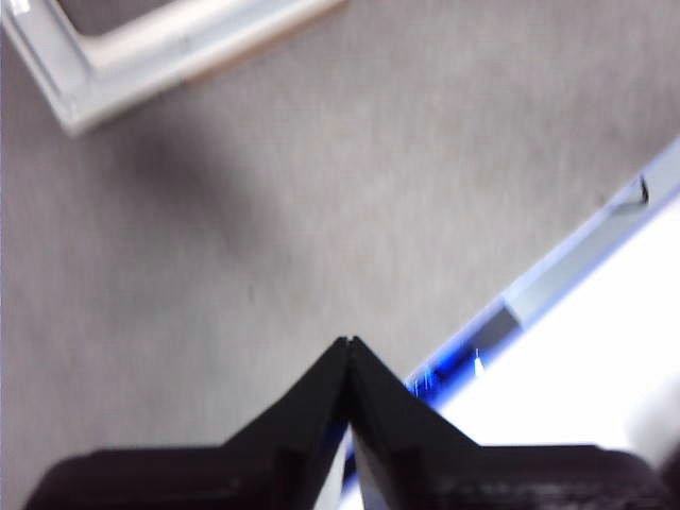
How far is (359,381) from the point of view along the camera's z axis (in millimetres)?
102

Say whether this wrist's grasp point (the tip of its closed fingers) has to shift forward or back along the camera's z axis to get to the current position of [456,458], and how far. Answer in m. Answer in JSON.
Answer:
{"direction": "back", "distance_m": 0.068}

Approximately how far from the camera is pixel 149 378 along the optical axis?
0.302 metres

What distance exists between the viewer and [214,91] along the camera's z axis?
1.131 ft

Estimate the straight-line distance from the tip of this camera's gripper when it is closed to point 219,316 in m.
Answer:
0.210

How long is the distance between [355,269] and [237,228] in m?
0.085

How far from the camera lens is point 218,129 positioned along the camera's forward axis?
0.340m

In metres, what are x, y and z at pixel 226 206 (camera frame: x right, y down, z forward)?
(-0.083, -0.034, 0.330)

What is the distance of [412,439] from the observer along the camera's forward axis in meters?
0.080

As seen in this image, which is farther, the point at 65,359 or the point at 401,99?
the point at 401,99

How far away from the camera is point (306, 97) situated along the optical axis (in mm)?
353

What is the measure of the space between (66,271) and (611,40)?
447 millimetres

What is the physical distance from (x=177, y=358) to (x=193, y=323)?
24 millimetres

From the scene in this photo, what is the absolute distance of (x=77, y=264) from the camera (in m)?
0.310

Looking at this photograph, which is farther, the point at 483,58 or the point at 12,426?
the point at 483,58

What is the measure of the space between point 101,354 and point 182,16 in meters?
0.216

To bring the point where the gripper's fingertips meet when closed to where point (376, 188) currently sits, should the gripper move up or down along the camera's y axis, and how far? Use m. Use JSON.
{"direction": "up", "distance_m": 0.078}

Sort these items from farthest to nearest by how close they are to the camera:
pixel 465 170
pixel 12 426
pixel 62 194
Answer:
pixel 465 170
pixel 62 194
pixel 12 426

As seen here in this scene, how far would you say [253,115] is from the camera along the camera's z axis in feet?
1.132

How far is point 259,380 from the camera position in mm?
310

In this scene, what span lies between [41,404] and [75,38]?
0.729ft

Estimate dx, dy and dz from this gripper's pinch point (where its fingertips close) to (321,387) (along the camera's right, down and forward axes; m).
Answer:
(-0.006, -0.002, -0.023)

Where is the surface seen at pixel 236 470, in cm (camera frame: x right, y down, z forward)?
(-1.2, 2.4, 5.4)

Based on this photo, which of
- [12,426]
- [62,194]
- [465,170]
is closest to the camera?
[12,426]

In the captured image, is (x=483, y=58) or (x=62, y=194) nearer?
(x=62, y=194)

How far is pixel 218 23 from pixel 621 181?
0.314 meters

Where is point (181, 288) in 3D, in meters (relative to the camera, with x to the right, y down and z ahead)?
(-0.109, 0.021, 0.315)
